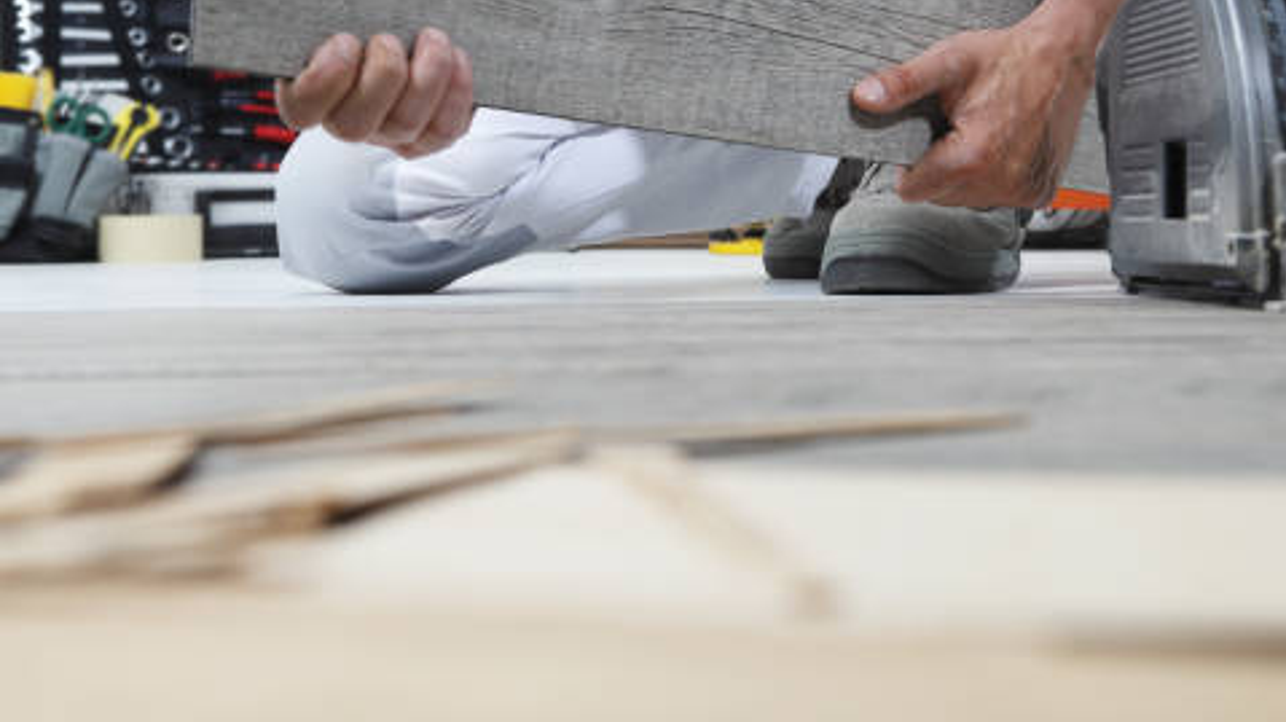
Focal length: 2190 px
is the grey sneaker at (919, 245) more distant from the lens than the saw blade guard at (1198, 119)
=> Yep.
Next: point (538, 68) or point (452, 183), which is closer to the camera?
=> Point (538, 68).
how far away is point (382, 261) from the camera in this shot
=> 1.50 m.
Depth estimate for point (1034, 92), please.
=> 1.23 m.
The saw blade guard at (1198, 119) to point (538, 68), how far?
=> 0.37 m.
